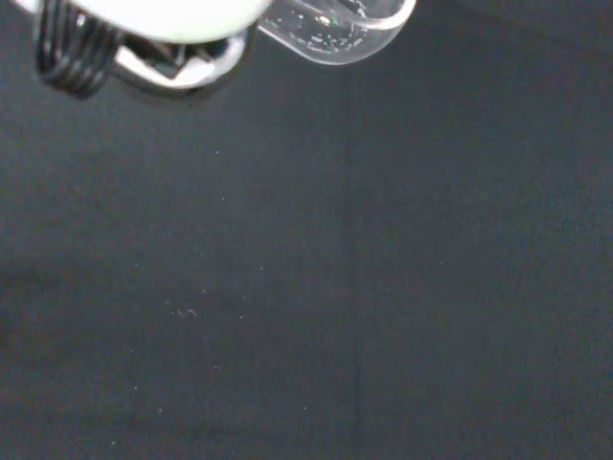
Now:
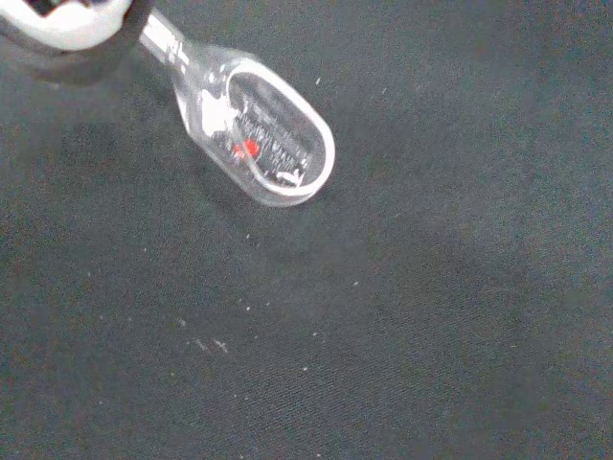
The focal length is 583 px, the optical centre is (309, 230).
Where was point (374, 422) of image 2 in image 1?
[285, 340]
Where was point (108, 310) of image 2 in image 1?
[123, 301]
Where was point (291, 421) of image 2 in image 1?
[240, 346]
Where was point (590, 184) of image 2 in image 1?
[387, 193]
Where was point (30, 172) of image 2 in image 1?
[55, 227]
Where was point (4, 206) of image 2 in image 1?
[45, 250]
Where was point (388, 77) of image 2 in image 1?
[262, 140]
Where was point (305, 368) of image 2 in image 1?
[242, 318]
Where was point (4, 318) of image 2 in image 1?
[63, 314]
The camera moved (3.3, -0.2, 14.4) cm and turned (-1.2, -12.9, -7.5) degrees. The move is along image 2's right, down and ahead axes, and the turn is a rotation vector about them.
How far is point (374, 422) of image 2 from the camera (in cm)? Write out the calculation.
Match in image 1: (285, 340)
Lens distortion: small
With the camera's turn undone = (285, 340) rotated by (1.2, 12.9, 7.5) degrees = (403, 333)
Parallax in y = 333 - 422 = -89 px
Pixels from centre = 333 - 230 = 103 px
Depth = (focal length · move down - pixels from centre · move ahead) / parallax = (583 · (-0.2) - 103 · 14.4) / (-89) = (-116.6 - 1483.2) / (-89) = -1599.8 / (-89) = 18.0 cm
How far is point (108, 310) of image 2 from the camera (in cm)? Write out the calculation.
Match in image 1: (123, 301)
Lens distortion: small
With the camera's turn undone = (123, 301) rotated by (1.2, 12.9, 7.5) degrees = (254, 270)
Parallax in x = 254 - 108 = 146 px
Pixels from centre = 254 - 309 = -55 px
Depth = (focal length · move right - pixels from centre · move ahead) / parallax = (583 · 3.3 - (-55) · 14.4) / 146 = (1923.9 - (-792)) / 146 = 2715.9 / 146 = 18.6 cm
